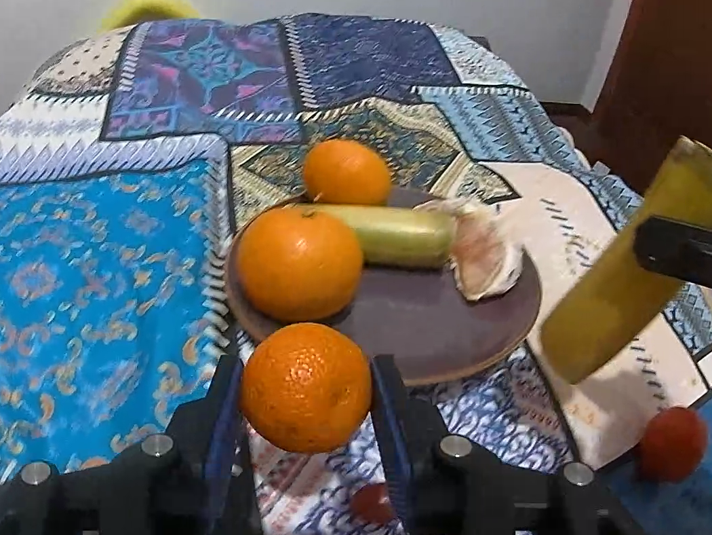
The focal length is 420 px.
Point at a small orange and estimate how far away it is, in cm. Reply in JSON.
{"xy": [306, 385], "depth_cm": 9.9}
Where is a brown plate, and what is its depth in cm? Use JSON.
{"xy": [415, 317], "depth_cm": 23.4}
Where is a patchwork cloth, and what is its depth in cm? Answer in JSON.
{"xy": [42, 305], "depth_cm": 20.8}
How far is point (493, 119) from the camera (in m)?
0.434
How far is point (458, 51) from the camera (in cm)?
49.2
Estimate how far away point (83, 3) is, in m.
0.890
